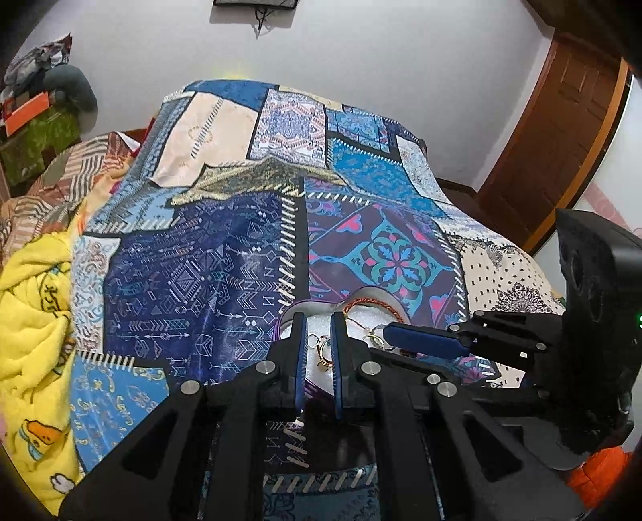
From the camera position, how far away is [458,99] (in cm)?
124.3

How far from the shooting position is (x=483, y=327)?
13.1cm

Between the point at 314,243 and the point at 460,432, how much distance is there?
0.20 metres

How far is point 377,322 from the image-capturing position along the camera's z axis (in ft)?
0.57

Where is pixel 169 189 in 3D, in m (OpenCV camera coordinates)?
(-0.216, -0.097, 0.293)

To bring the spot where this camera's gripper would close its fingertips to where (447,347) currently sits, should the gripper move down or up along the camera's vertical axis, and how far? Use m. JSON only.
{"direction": "down", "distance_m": 0.020}

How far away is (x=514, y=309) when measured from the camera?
0.864 ft

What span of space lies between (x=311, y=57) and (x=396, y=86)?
53.4cm

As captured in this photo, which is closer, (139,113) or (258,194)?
(258,194)

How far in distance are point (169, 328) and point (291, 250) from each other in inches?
4.89

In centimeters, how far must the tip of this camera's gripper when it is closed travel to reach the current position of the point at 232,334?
7.3

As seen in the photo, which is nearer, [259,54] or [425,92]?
[259,54]

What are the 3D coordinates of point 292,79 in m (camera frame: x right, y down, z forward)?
(-0.156, -0.948, 1.053)

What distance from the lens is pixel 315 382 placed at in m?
0.13

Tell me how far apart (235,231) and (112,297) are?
0.14 m

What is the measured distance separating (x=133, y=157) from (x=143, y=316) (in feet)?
1.51

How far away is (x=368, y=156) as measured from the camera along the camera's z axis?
571 mm

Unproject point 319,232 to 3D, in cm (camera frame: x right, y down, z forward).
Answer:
(-0.3, -2.5, 23.7)

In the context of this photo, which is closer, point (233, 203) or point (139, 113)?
point (233, 203)

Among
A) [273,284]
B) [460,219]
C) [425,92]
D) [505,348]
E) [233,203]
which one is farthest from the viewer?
[425,92]

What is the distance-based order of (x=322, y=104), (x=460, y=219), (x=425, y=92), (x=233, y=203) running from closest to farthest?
(x=233, y=203), (x=460, y=219), (x=322, y=104), (x=425, y=92)

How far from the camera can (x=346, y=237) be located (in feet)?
0.80

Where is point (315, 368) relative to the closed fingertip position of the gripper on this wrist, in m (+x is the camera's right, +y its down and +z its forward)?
(-0.004, 0.032, 0.008)

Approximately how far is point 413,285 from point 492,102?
1.99 metres

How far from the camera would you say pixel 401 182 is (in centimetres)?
55.2

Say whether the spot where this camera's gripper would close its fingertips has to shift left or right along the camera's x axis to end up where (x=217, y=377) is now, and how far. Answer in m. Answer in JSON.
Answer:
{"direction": "left", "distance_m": 0.070}

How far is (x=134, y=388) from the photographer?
141 millimetres
